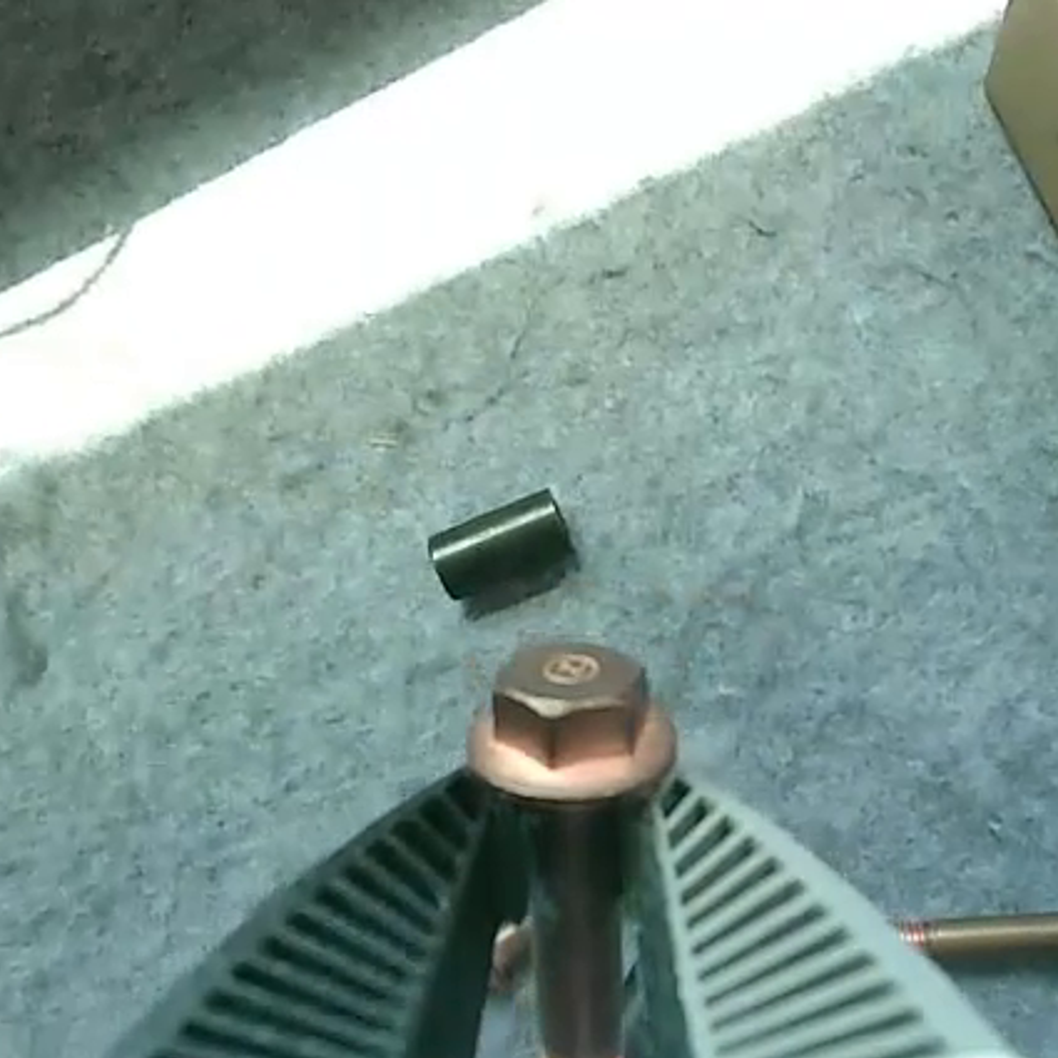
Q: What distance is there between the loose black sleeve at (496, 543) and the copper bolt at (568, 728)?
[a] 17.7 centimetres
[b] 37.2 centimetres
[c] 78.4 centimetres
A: [a] 17.7 centimetres
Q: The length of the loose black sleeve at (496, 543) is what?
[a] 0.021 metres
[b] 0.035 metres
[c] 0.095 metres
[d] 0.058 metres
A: [b] 0.035 metres
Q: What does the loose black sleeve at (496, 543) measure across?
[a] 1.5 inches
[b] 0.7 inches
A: [b] 0.7 inches
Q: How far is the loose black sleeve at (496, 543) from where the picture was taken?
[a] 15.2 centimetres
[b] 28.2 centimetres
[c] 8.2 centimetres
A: [b] 28.2 centimetres
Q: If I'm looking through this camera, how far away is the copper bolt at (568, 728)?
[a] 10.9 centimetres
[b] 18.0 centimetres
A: [a] 10.9 centimetres
